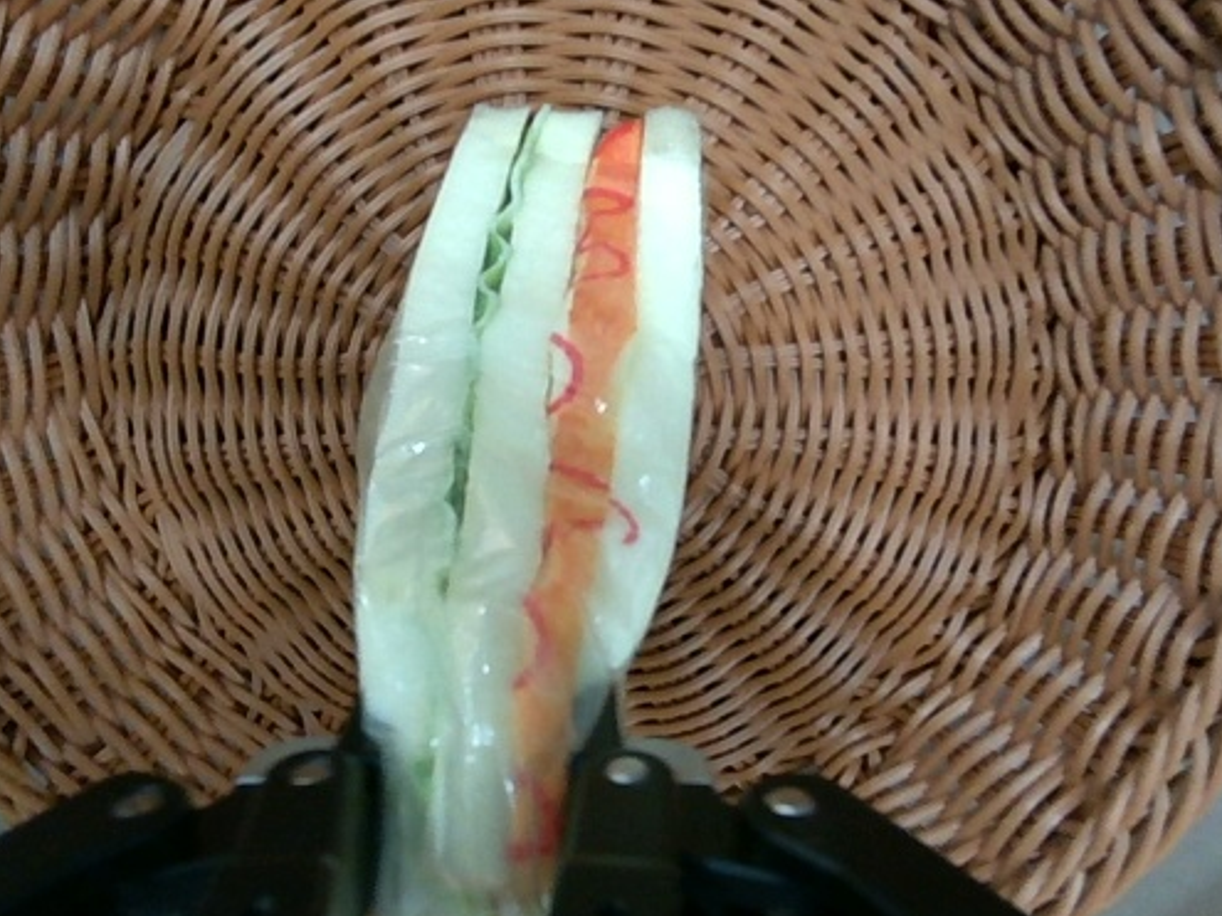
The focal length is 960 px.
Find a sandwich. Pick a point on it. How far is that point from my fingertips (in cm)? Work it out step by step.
Where the fingertips would meet: pixel (498, 699), depth: about 16.3 cm
Sandwich: pixel (527, 532), depth: about 13.7 cm
Forward = object depth - fingertip depth = 13.7 - 16.3 = -2.6 cm
Right of the fingertips: about 0.6 cm
Down from the fingertips: about -3.3 cm
Distance = sqrt(forward^2 + right^2 + down^2) = sqrt((-2.6)^2 + 0.6^2 + (-3.3)^2) = 4.2 cm
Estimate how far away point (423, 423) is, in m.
0.146
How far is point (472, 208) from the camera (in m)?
0.166
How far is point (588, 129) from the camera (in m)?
0.174
